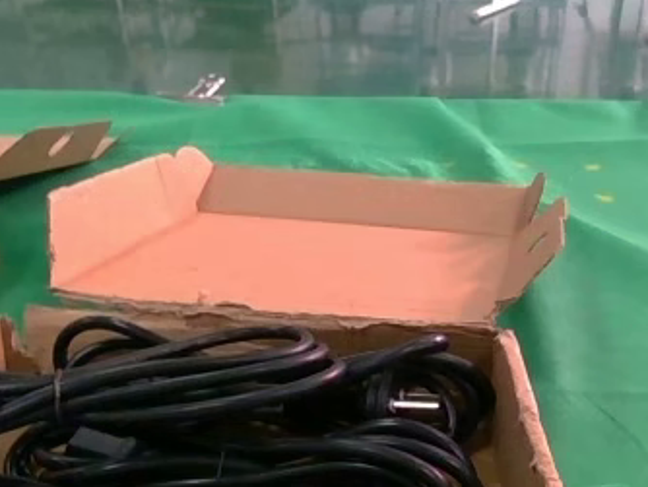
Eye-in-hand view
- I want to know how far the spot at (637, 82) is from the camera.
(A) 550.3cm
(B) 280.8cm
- B
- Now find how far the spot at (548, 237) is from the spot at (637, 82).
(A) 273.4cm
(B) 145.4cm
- A
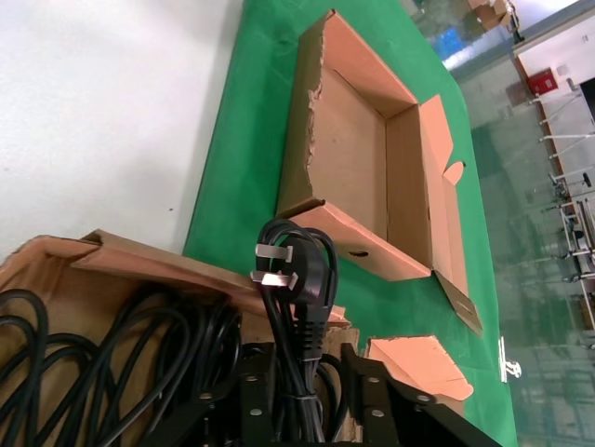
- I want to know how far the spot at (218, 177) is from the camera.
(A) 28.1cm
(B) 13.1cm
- A
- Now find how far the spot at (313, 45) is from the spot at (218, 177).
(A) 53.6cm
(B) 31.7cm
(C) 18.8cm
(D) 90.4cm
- C
